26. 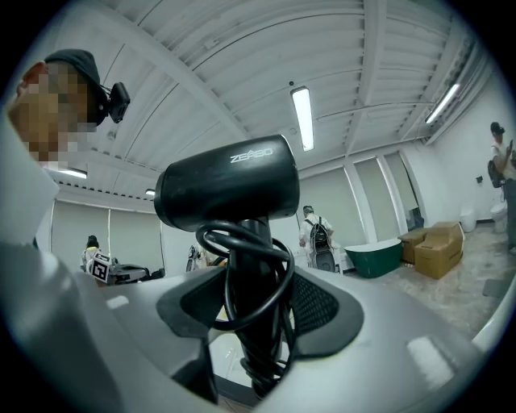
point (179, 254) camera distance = 4.0 metres
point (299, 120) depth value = 1.4 metres
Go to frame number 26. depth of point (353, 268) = 2.3 metres
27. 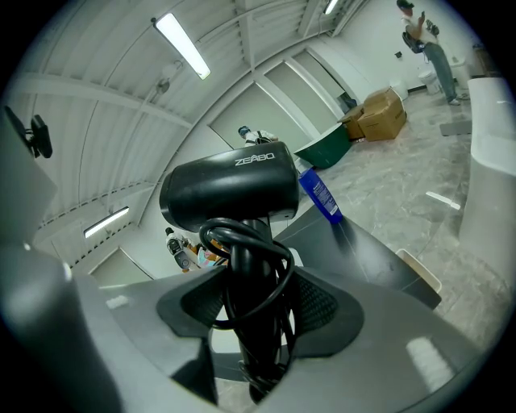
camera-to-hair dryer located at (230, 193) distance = 0.1 metres
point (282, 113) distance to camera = 2.6 metres
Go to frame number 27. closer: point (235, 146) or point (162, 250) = point (235, 146)
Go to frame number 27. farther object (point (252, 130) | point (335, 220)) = point (252, 130)
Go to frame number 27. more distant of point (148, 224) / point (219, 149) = point (148, 224)
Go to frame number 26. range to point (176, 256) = 3.8 metres
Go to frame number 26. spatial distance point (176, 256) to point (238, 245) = 5.1 metres
